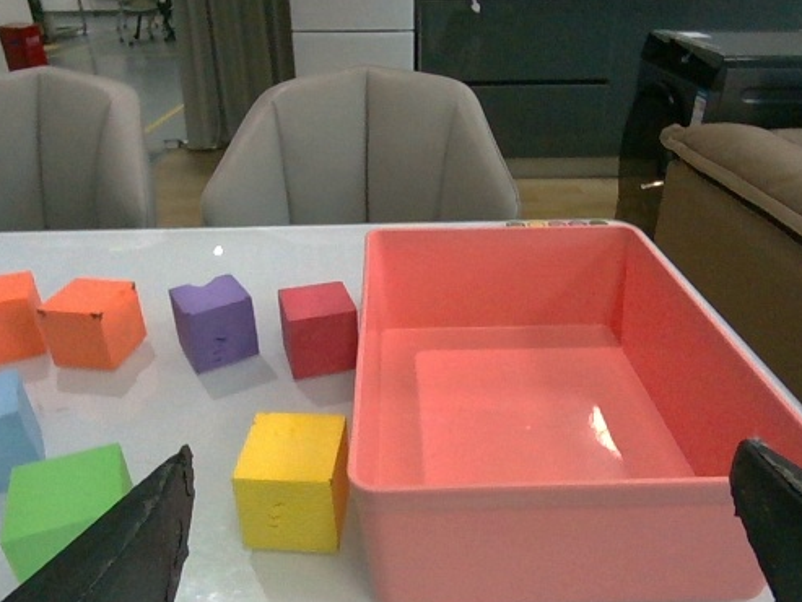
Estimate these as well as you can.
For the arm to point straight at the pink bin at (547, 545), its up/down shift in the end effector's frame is 8 inches down.
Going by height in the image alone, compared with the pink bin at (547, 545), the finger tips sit higher.
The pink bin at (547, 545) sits 10 inches from the gripper's fingertips.
